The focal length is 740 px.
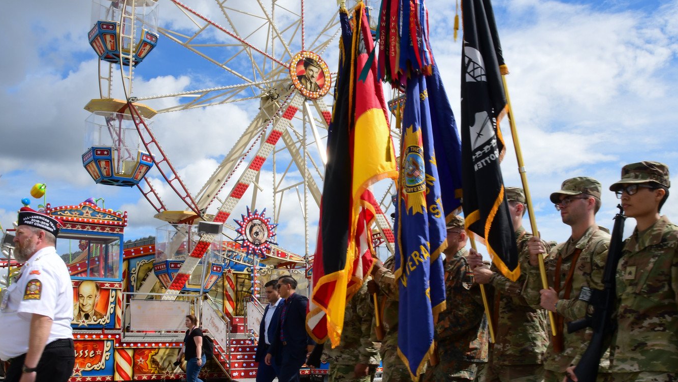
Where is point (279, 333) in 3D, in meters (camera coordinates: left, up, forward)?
(0.68, -1.61, 8.38)

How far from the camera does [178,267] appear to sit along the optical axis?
20952 millimetres

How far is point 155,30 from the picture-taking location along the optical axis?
2186 cm

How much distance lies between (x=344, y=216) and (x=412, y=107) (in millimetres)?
997

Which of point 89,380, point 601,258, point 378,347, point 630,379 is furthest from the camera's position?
point 89,380

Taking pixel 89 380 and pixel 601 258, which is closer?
pixel 601 258

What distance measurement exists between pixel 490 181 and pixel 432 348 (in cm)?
102

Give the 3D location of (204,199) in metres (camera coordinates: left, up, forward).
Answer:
(4.12, -0.26, 22.75)

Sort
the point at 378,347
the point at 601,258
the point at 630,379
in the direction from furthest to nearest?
1. the point at 378,347
2. the point at 601,258
3. the point at 630,379

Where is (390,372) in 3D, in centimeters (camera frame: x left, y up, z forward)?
(-32, -114, 466)

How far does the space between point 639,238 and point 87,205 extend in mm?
12548

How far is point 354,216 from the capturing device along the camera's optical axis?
543 cm

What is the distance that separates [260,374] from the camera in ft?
28.2

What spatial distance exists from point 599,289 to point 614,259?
0.50 feet

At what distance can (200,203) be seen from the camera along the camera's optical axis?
22577 mm

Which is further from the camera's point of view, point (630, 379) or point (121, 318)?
point (121, 318)

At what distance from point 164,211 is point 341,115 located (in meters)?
17.2

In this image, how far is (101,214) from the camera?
14.3 metres

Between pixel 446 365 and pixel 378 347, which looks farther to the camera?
pixel 378 347

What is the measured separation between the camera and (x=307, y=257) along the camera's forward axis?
74.7ft

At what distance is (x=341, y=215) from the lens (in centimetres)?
547

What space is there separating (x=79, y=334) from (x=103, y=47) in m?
10.5

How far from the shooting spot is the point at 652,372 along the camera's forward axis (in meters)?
2.99
